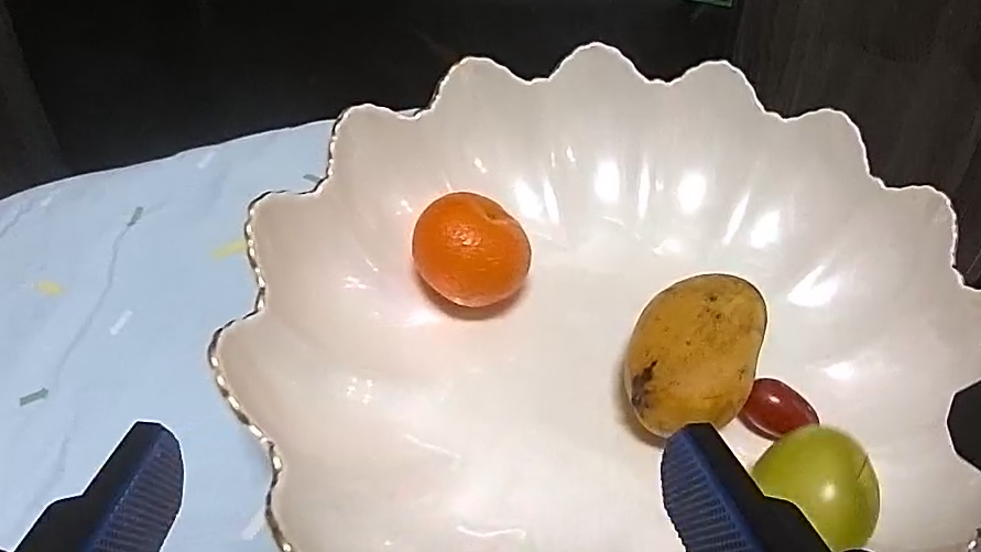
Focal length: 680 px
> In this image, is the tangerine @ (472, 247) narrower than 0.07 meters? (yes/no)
Yes.
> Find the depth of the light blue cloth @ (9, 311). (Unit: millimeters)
284 millimeters, roughly.
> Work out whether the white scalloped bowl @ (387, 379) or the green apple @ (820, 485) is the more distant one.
It's the white scalloped bowl.
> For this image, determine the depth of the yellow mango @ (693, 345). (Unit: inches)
Somewhere near 8 inches.
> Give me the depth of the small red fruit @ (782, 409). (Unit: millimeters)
Its depth is about 213 millimeters.
